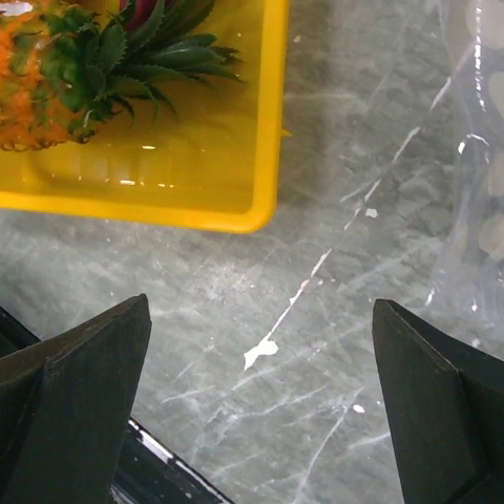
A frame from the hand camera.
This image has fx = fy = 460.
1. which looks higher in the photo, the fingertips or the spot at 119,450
the fingertips
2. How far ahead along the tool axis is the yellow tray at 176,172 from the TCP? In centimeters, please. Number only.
18.2
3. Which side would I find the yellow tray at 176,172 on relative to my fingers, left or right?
left
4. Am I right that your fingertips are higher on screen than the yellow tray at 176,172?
no
